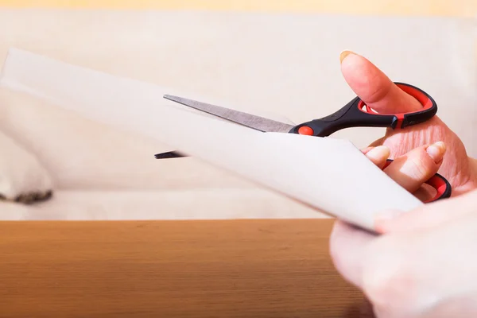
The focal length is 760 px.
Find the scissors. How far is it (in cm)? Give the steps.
Position in the image: (331, 123)
Opposite edges: (164, 97), (429, 118)
Size in pixels = √((429 - 164)² + (118 - 97)²) = 266 px
Real size ≈ 20.3 cm
Distance = focal length · real size / size in pixels = 760 · 20.3 / 266 = 58.0 cm
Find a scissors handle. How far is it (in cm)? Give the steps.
Position in the image: (370, 116)
Opposite edges: (290, 130), (436, 105)
Size in pixels = √((436 - 290)² + (130 - 105)²) = 148 px
Real size ≈ 11.5 cm
Distance = focal length · real size / size in pixels = 760 · 11.5 / 148 = 59.1 cm
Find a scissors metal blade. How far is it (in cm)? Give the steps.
Position in the image: (235, 115)
Opposite edges: (164, 96), (289, 129)
Size in pixels = √((289 - 164)² + (129 - 96)²) = 129 px
Real size ≈ 9.0 cm
Distance = focal length · real size / size in pixels = 760 · 9.0 / 129 = 53.0 cm
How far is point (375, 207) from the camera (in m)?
0.396
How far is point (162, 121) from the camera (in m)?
0.441
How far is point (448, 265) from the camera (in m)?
0.346
